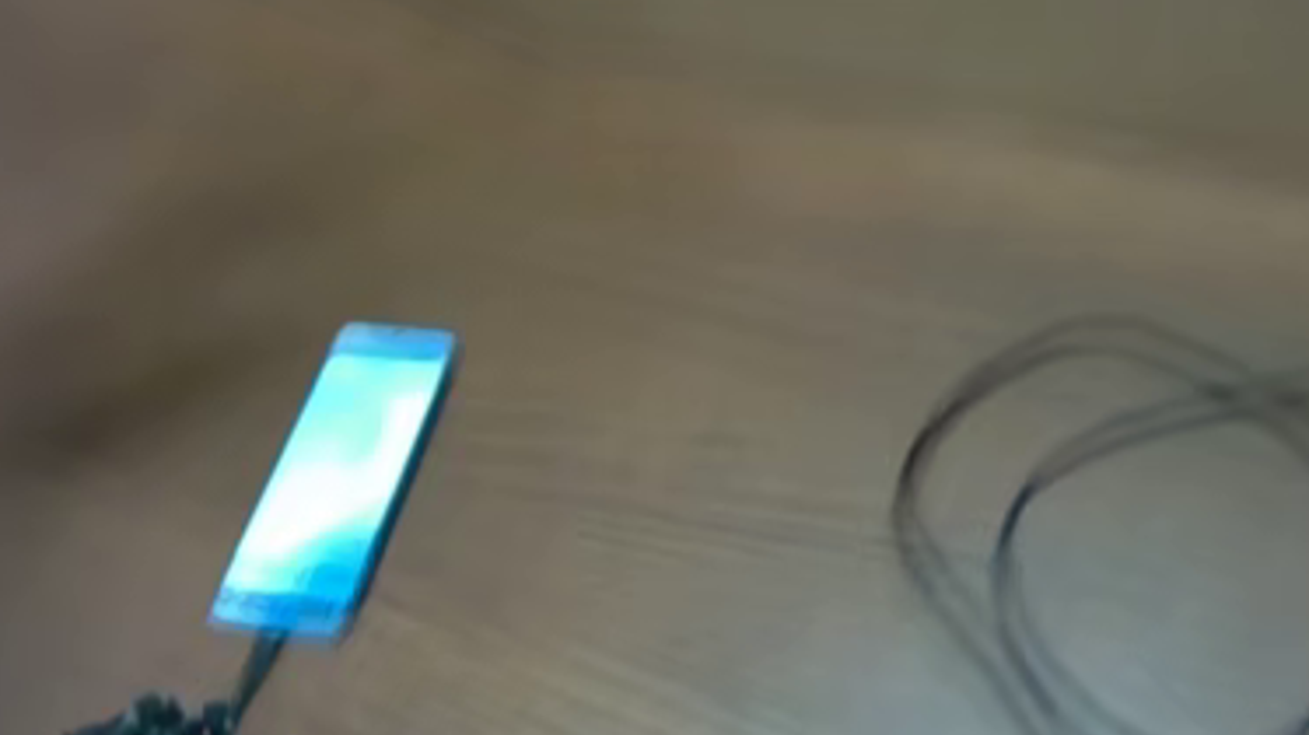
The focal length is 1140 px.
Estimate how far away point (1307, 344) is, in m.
0.575
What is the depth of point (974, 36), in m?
0.639
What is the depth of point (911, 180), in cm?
67.0
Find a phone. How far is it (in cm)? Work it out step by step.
Pixel: (330, 498)
Endpoints: (275, 631), (401, 328)
Span in the image = sqrt((401 - 275)**2 + (631 - 328)**2) = 328 px
Actual span ~ 17.8 cm
Depth = focal length * actual span / span in the image = 1140 * 17.8 / 328 = 61.9 cm
